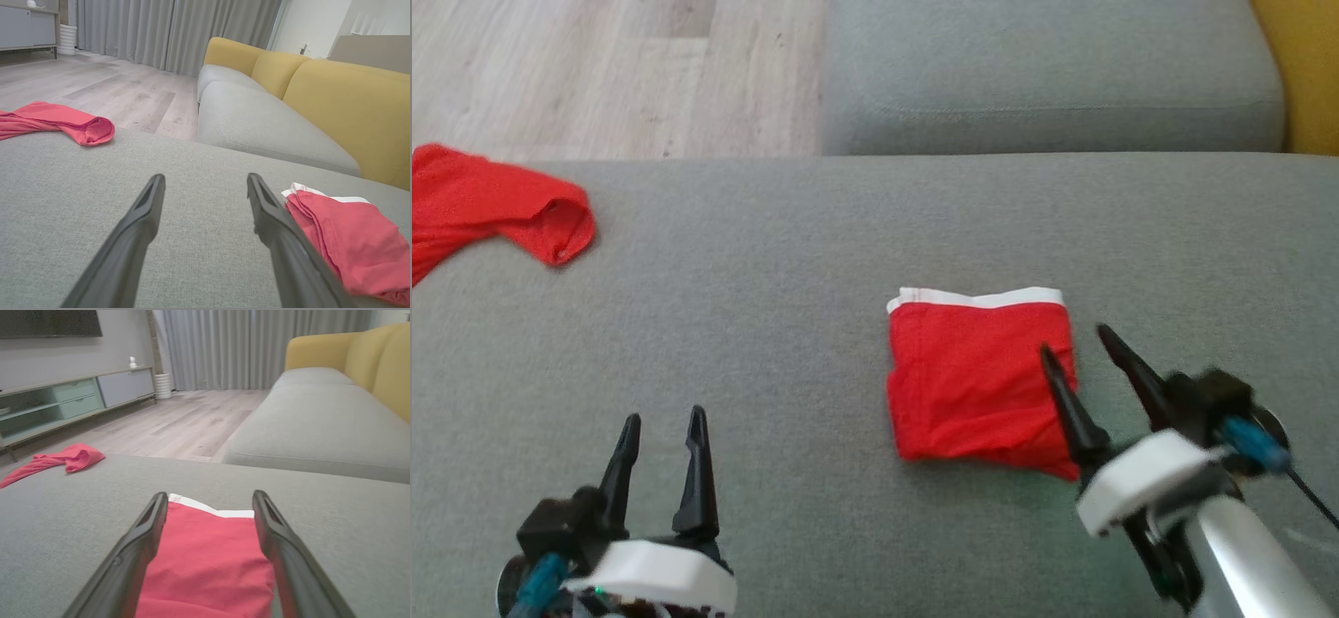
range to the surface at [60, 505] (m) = 0.36
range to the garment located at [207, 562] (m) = 0.18
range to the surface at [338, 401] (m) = 0.87
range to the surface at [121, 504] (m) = 0.34
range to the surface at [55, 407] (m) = 1.92
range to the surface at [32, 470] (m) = 0.54
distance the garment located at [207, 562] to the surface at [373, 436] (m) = 0.60
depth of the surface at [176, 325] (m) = 3.62
